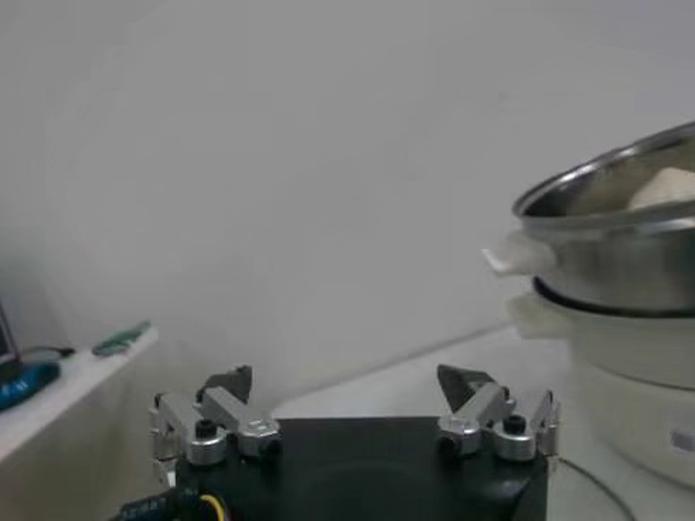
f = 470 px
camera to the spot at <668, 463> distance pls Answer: 0.349 m
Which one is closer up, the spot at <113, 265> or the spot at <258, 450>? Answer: the spot at <258, 450>
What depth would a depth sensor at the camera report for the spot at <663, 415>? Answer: 0.339 m
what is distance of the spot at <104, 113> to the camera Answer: 0.701 m
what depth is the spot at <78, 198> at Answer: 0.733 m
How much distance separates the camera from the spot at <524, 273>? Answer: 0.384 m
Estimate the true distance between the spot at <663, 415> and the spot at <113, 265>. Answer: 0.747 m
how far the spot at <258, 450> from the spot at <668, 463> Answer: 0.338 m
